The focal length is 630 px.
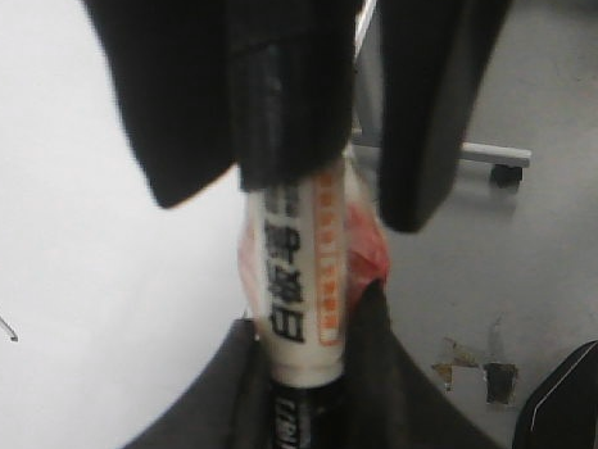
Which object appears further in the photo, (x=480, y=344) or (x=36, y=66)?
(x=480, y=344)

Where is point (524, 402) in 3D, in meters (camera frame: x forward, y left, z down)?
(1.060, -0.379, 0.299)

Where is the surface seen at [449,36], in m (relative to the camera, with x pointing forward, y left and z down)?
(0.069, -0.016, -0.021)

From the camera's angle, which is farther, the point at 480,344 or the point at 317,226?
the point at 480,344

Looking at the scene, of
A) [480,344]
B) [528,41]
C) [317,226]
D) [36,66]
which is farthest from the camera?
[528,41]

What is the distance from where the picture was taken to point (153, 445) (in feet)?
0.250

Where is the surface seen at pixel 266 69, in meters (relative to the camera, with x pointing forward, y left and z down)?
(0.083, 0.004, -0.020)

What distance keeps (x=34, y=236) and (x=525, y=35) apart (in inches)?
52.81

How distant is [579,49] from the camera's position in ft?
4.520

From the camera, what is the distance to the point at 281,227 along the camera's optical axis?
9.5cm

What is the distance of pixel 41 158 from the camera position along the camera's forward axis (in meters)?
0.355

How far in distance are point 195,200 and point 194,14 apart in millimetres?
334

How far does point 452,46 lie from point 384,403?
0.159 ft

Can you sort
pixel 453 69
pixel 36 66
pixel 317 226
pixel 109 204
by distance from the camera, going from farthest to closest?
pixel 109 204 → pixel 36 66 → pixel 317 226 → pixel 453 69

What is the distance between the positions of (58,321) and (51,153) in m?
0.096

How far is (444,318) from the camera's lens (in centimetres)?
116.7

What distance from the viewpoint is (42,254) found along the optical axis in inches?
14.08

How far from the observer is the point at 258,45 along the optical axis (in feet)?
0.269

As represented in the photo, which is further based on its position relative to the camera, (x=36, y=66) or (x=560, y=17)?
(x=560, y=17)

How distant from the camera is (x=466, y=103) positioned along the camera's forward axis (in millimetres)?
85

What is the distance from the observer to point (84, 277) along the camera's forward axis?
14.69 inches

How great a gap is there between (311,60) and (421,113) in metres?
0.017

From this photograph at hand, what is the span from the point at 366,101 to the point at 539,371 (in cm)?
55.7
